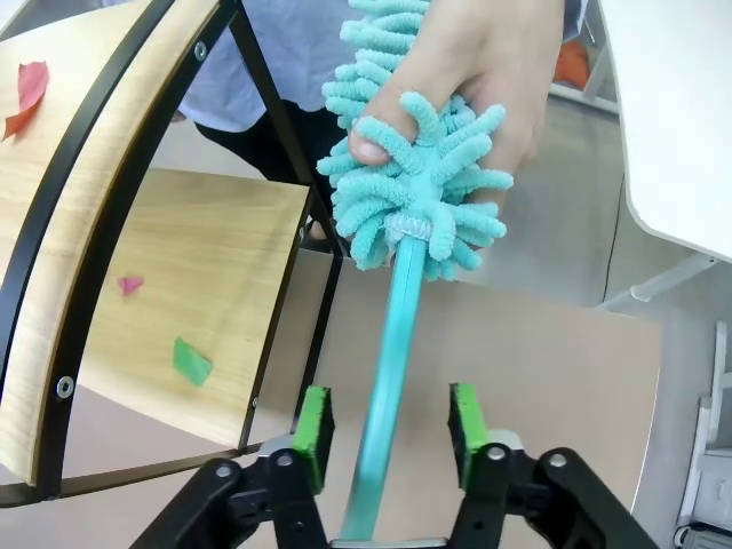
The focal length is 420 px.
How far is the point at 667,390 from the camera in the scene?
3.431 feet

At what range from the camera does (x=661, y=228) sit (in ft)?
1.28

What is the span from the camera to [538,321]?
40.0cm

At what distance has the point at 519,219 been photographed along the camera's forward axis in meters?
1.23

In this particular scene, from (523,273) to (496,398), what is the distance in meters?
0.89

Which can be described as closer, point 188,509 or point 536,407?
point 188,509

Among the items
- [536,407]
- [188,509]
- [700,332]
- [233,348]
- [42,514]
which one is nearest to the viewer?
[188,509]

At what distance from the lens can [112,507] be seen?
436mm

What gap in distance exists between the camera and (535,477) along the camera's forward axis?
0.09m

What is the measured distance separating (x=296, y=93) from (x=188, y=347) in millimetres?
352

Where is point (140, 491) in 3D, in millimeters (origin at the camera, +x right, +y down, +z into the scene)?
(-273, 259, 436)

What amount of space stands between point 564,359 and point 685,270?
0.51 m

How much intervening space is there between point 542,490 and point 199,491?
0.278 feet

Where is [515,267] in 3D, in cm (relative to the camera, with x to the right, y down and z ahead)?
(47.8, -5.8, 119.5)

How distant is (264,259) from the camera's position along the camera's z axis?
0.30m

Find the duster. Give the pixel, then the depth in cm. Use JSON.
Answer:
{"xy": [416, 183], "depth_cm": 13.9}

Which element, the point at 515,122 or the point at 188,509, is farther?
the point at 515,122

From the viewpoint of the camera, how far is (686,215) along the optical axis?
1.277 feet
